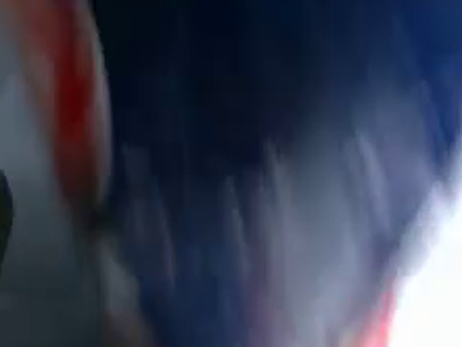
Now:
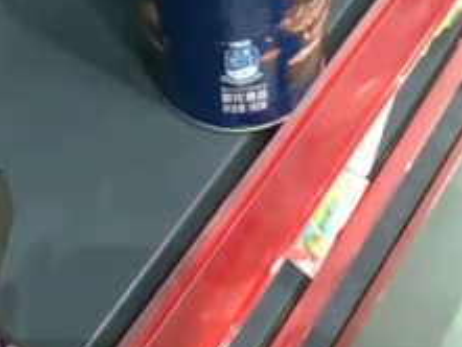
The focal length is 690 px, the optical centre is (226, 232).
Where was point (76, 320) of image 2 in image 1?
out of view
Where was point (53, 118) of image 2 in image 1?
out of view
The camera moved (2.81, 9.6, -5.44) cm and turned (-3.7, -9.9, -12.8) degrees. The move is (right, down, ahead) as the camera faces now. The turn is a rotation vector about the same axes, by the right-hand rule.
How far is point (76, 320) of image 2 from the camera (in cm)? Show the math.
Same point in image 1: out of view, so can't triangulate
Estimated depth ≈ 22.7 cm
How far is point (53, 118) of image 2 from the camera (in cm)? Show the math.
Same point in image 1: out of view, so can't triangulate
Estimated depth ≈ 26.4 cm
